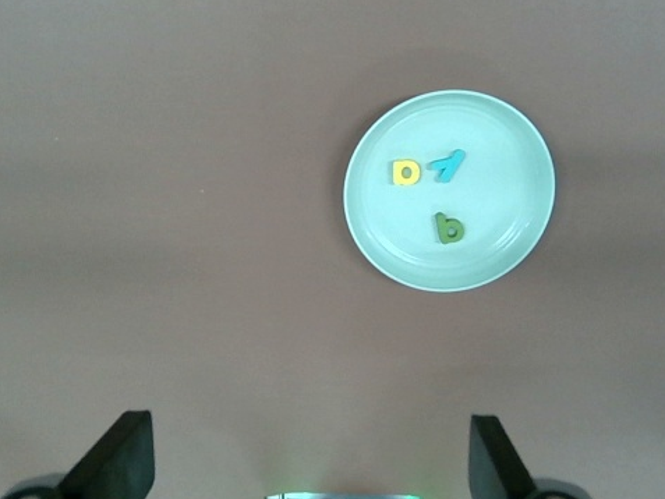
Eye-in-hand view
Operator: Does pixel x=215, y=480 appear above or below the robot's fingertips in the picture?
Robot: below
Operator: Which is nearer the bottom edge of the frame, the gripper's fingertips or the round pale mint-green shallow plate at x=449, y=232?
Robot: the gripper's fingertips
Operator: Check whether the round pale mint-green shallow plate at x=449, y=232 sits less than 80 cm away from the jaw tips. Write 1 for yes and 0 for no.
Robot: 1
